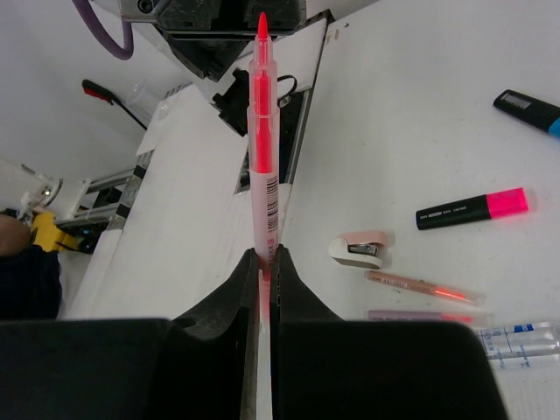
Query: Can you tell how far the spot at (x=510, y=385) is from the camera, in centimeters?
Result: 28.5 cm
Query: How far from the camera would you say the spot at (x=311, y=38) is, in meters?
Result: 0.712 m
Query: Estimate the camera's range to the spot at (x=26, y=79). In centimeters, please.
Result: 119.5 cm
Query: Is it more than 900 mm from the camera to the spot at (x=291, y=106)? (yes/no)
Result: no
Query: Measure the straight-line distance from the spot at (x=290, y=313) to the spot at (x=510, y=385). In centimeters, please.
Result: 30.4 cm
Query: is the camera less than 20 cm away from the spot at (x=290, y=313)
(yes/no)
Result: yes
